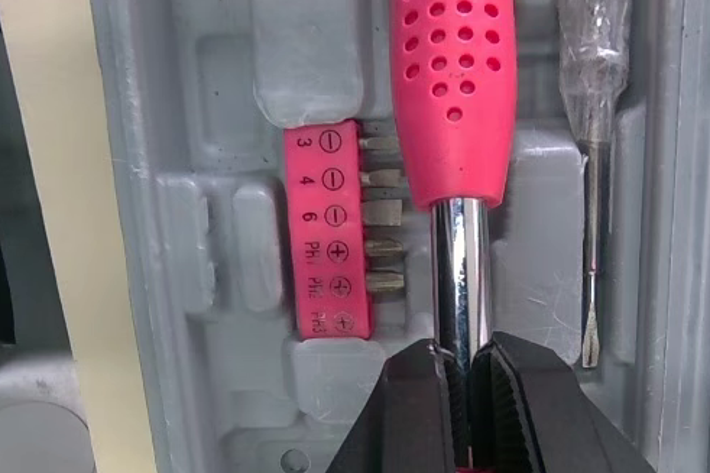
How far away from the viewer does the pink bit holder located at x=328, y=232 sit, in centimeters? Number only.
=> 13
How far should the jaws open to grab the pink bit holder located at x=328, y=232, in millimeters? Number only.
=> 17
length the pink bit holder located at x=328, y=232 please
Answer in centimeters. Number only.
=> 5
